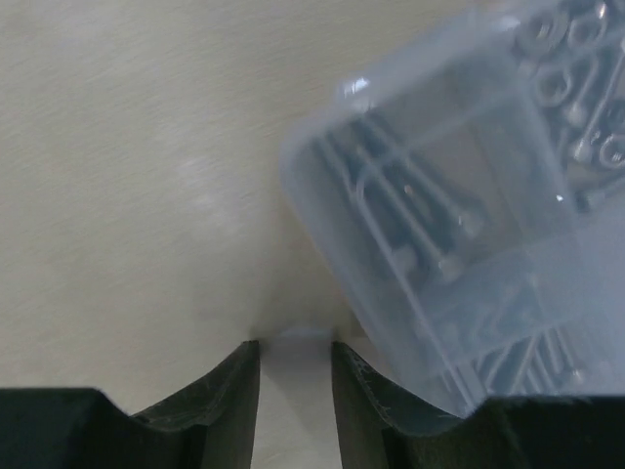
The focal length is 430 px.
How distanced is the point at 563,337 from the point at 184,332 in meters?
0.13

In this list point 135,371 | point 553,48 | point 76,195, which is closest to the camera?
point 553,48

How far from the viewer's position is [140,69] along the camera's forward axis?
0.397 feet

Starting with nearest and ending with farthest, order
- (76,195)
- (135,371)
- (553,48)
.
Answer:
(553,48), (76,195), (135,371)

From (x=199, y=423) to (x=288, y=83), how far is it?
9.1 cm

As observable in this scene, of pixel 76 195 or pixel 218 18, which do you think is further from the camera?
pixel 76 195

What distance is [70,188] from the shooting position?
0.443ft

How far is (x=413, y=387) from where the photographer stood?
0.15m

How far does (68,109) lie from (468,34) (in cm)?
11.7

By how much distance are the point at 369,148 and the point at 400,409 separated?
74 millimetres

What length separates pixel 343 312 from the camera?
0.483 ft

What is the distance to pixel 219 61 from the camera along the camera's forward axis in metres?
0.12

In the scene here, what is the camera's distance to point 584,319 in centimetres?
14.1

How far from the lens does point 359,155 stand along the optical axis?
12.6 centimetres

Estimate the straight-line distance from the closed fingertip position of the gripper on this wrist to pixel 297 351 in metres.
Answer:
0.01

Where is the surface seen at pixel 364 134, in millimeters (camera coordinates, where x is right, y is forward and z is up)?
(15, 124, 29)

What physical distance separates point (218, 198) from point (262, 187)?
0.048 feet

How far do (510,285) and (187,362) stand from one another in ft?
0.39

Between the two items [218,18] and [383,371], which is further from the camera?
[383,371]

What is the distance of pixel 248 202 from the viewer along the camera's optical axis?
134 mm

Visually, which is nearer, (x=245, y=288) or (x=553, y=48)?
(x=553, y=48)

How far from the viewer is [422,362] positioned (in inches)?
5.84

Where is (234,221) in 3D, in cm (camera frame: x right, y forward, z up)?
(-2.5, 13.7, 0.4)

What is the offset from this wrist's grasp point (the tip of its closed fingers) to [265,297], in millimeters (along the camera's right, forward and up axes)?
(-10, 1, 16)

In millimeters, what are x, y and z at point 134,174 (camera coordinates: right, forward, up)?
(-56, 132, 19)

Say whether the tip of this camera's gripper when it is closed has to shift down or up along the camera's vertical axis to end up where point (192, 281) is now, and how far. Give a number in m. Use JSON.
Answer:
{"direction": "up", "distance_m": 0.022}

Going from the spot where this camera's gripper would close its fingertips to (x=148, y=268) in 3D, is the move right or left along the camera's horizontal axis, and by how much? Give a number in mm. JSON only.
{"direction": "left", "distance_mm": 50}
